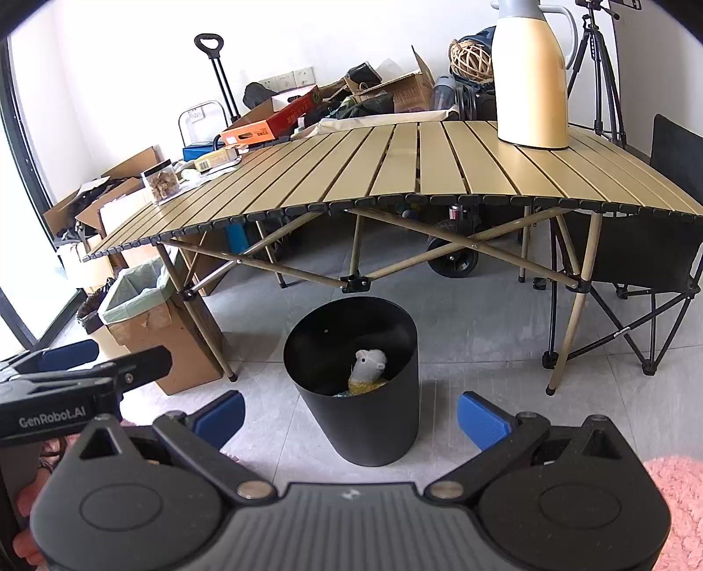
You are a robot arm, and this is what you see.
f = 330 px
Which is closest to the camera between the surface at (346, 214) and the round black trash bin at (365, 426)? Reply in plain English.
Of the two, the surface at (346, 214) and the round black trash bin at (365, 426), the one nearest the camera is the round black trash bin at (365, 426).
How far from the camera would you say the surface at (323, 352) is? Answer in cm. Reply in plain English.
The distance from the camera to the surface at (323, 352) is 63.1 centimeters.
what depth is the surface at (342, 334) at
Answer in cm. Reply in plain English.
The surface at (342, 334) lies at roughly 63.4 centimeters from the camera.
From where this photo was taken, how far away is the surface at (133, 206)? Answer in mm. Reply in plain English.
The surface at (133, 206) sits 974 millimeters from the camera.
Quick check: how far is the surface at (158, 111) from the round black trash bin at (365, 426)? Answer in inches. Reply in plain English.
A straight line from the surface at (158, 111) to the round black trash bin at (365, 426) would be 72.0 inches long.
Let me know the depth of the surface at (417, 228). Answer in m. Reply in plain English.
From the viewpoint of this photo, the surface at (417, 228) is 0.456 meters away.
